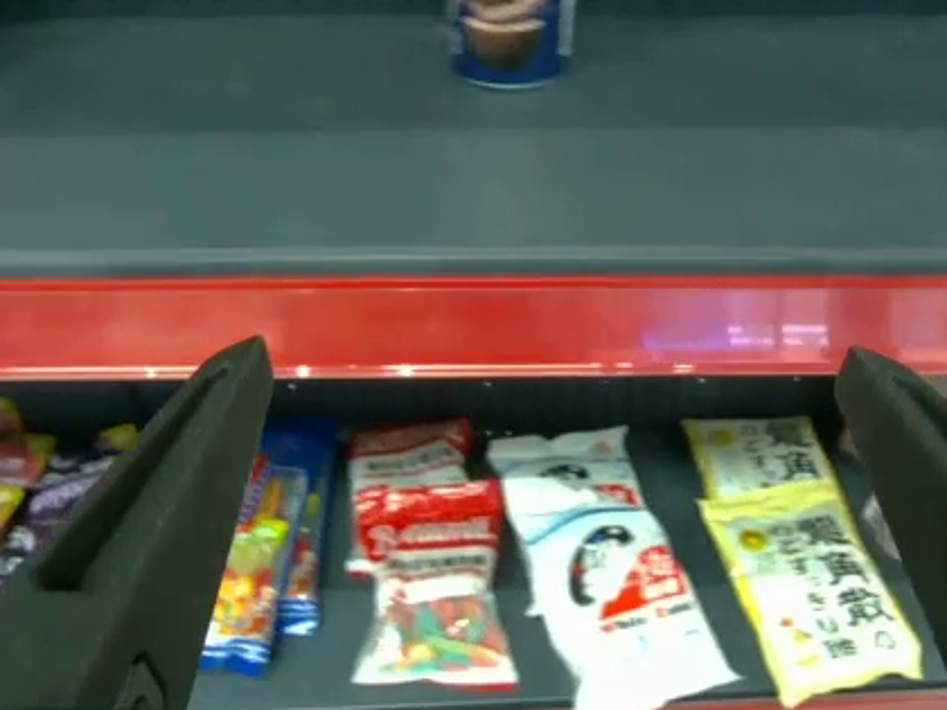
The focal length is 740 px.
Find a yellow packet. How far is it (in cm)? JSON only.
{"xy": [833, 627], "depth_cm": 57.4}
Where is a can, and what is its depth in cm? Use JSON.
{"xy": [512, 16], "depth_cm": 36.8}
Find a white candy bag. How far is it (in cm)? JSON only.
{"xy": [627, 627], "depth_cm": 55.1}
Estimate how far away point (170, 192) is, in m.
0.316
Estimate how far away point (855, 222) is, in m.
0.299
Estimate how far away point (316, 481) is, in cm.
65.4
